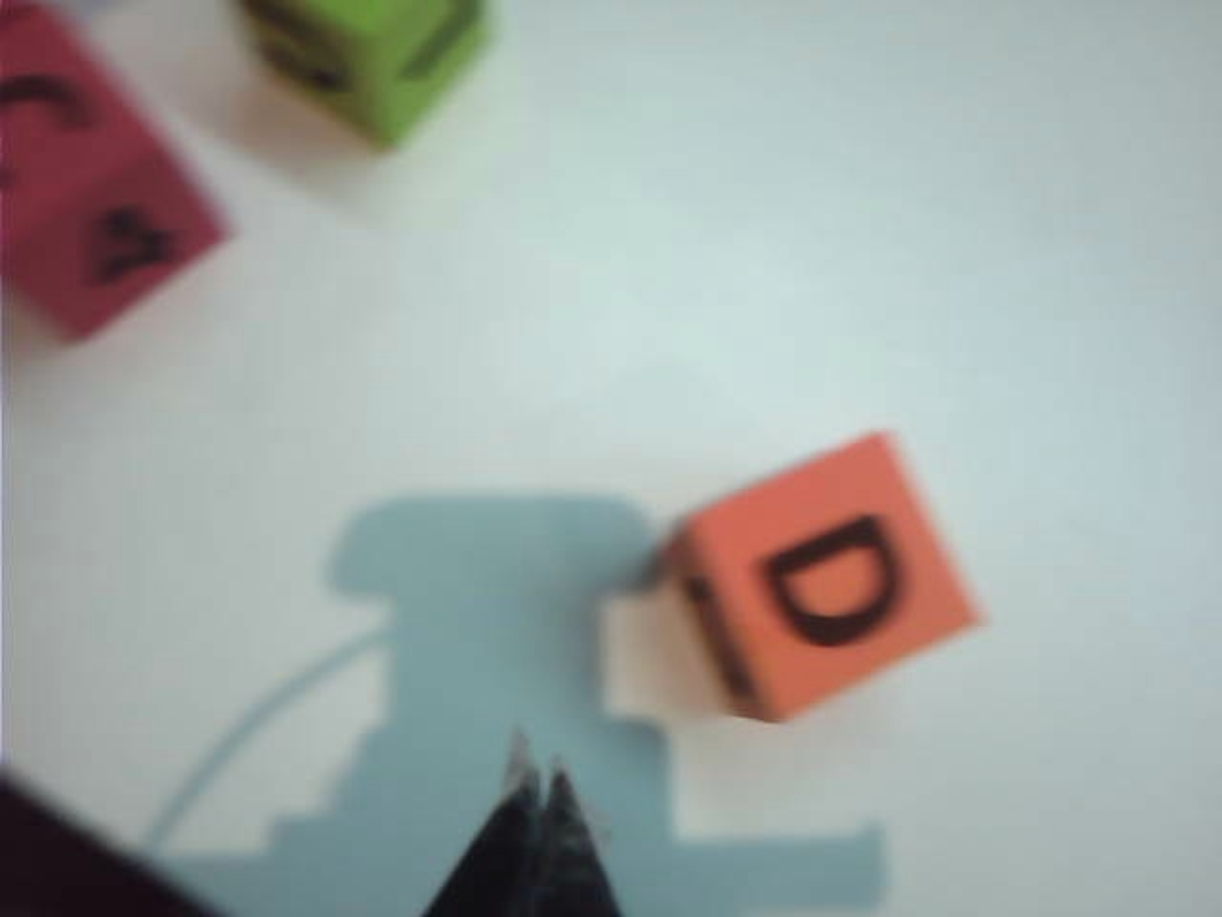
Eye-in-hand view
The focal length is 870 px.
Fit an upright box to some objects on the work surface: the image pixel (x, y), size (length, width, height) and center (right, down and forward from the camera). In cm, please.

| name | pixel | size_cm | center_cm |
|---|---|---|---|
| red letter cube | [816, 577] | [5.3, 4.8, 5.0] | [4.7, 3.1, 21.8] |

